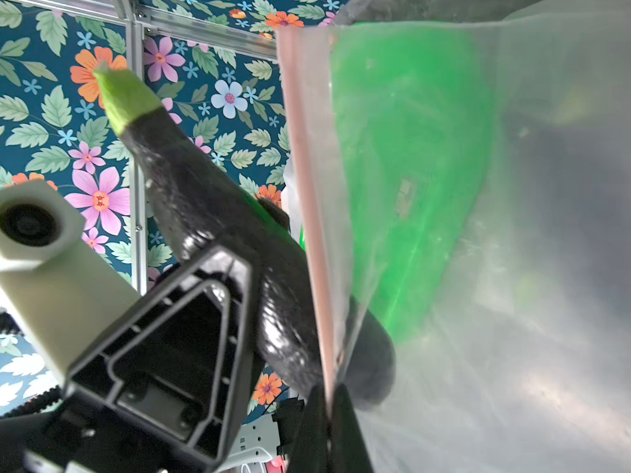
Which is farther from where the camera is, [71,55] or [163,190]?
[71,55]

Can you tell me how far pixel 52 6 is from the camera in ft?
1.987

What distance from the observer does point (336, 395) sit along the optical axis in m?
0.082

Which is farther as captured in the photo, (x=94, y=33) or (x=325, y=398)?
(x=94, y=33)

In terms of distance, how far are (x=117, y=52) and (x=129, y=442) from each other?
80.7 cm

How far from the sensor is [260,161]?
845 millimetres

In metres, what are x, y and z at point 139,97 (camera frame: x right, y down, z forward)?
(-0.057, -0.043, 0.099)

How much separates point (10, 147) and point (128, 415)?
0.805 meters

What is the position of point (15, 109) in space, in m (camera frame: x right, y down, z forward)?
(-0.616, -0.244, 0.626)

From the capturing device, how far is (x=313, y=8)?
62.8cm

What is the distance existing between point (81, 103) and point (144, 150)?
0.769 metres

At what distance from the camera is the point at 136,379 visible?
0.367ft

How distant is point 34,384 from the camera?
698 millimetres

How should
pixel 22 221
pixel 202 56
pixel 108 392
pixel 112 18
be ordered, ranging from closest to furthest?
pixel 108 392 < pixel 22 221 < pixel 112 18 < pixel 202 56

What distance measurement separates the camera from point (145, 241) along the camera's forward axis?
751mm

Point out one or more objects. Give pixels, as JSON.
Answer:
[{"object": "zip-top bag", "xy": [574, 202]}, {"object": "pink zipper", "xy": [307, 192]}]

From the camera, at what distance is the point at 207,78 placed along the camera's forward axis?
759 millimetres

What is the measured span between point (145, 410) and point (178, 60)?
0.813 meters
